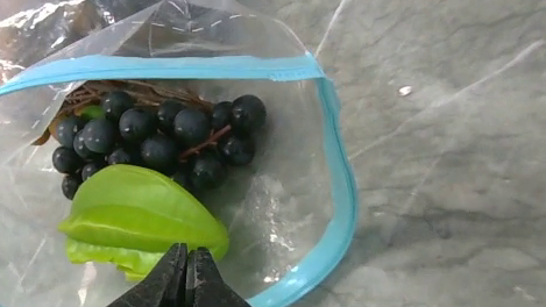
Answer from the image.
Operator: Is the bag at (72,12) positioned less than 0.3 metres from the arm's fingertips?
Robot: yes
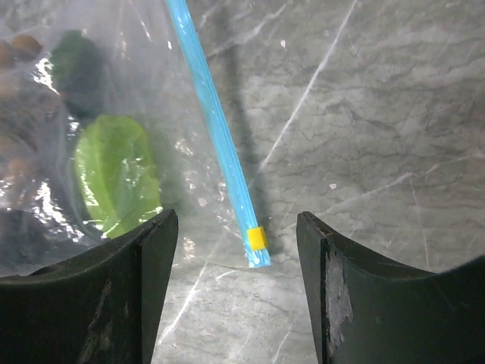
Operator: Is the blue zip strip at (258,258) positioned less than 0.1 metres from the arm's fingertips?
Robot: yes
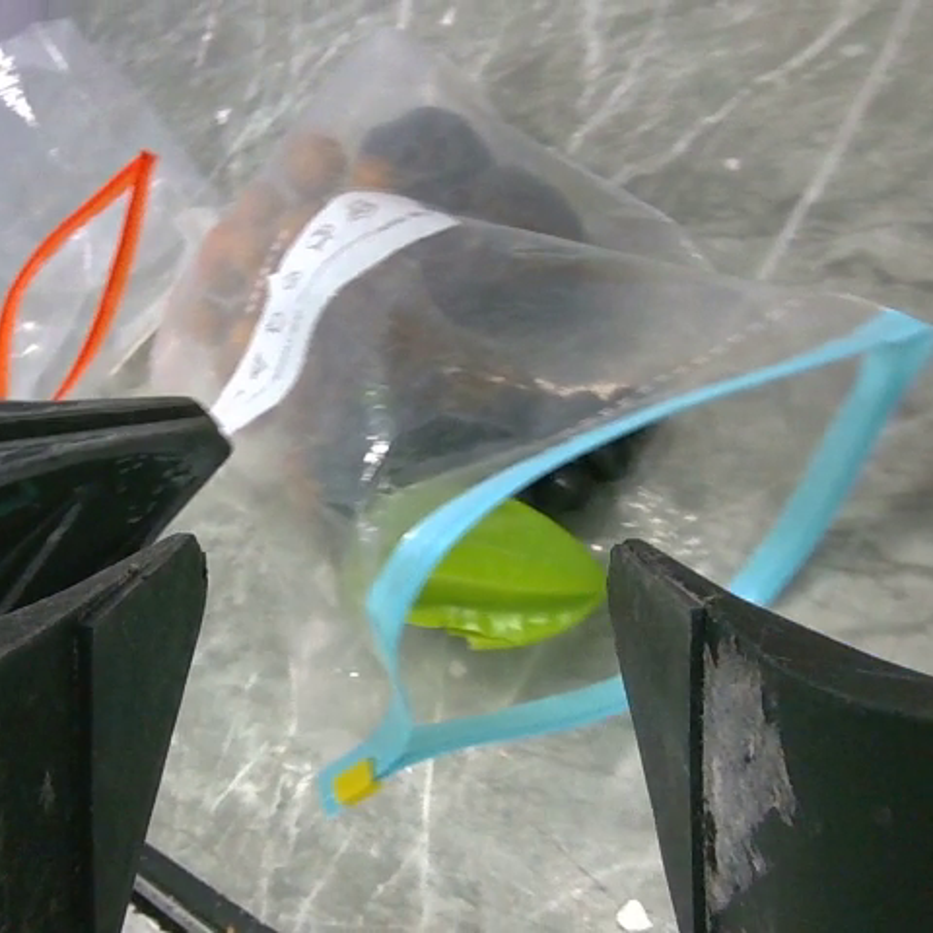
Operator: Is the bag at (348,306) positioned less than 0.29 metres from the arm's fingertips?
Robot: yes
